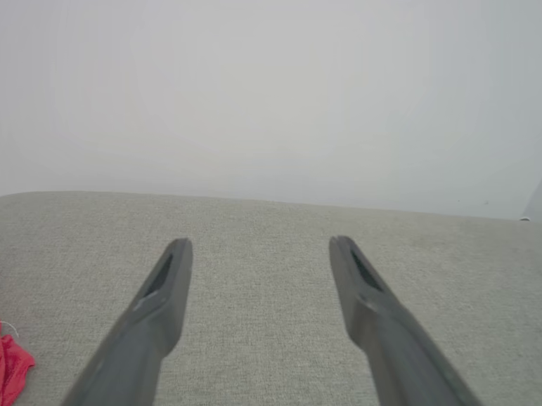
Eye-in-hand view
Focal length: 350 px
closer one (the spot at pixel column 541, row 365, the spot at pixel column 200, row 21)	The spot at pixel column 541, row 365
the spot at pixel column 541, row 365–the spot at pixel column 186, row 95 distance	528mm
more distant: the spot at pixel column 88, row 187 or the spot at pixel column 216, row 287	The spot at pixel column 88, row 187
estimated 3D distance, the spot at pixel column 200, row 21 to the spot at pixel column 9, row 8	259mm
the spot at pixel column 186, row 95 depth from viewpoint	538mm
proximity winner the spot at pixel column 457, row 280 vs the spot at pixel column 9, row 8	The spot at pixel column 457, row 280
